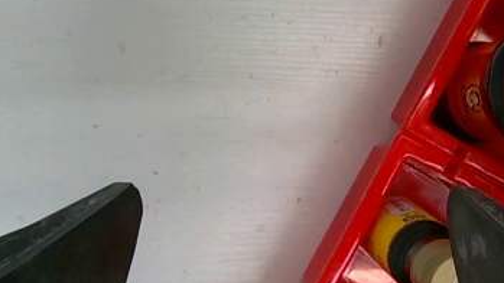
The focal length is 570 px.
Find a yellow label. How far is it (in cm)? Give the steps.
Position in the image: (397, 214)
Edge pixels: (369, 252), (414, 205)
Size in pixels = √((414 - 369)² + (252 - 205)²) = 65 px
True size ≈ 3.5 cm
Depth = focal length × true size / size in pixels = 570 × 3.5 / 65 = 30.7 cm
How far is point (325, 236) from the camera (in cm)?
37.4
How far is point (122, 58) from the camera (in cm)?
35.9
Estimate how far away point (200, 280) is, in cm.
37.3
